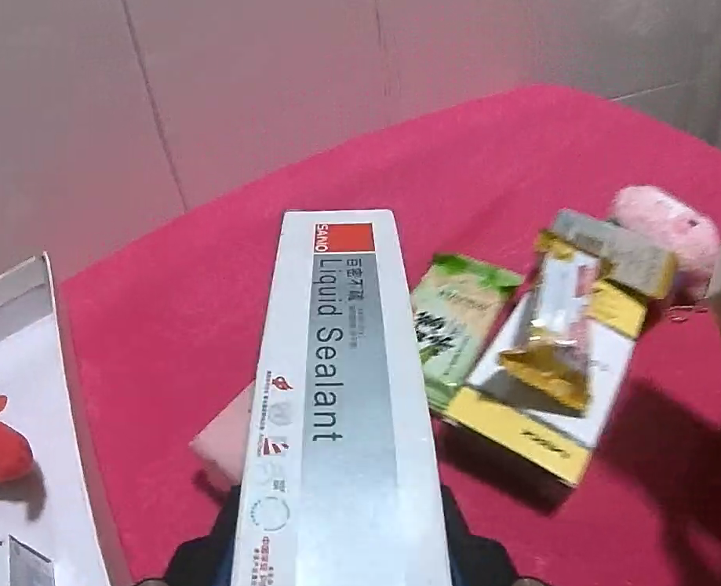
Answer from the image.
Estimate the true distance between the flat yellow box at pixel (x=532, y=426) and the gold snack bag at pixel (x=555, y=347). Tell me briefly.
Answer:
30 mm or so.
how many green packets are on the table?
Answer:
Just one
Find the distance between the green pack at pixel (x=453, y=324) and pixel (x=681, y=140). Tell me briefly.
Answer:
roughly 390 mm
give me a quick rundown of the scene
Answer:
A long white box labelled Liquid Sealant is in the foreground, over a table with a bright pink cover. To its right are a green packet, a yellow and white box with a gold-ended wrapper on top, a greyish box and a fuzzy pink item. An open white box holding something red is at the left edge, and a pale tiled wall is behind.
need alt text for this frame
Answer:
A long white sealant box above a pink-covered table with small packets and boxes beside it.
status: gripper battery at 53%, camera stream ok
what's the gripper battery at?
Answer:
53%
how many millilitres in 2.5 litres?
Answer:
2500 ml
Camera-wise, the green pack at pixel (x=453, y=324) or the gold snack bag at pixel (x=555, y=347), which is closer? Tell me briefly.
Answer:
Looks like the gold snack bag.
Find the depth of the flat yellow box at pixel (x=532, y=426). Answer in a sentence.
Answer:
It's about 162 mm away.
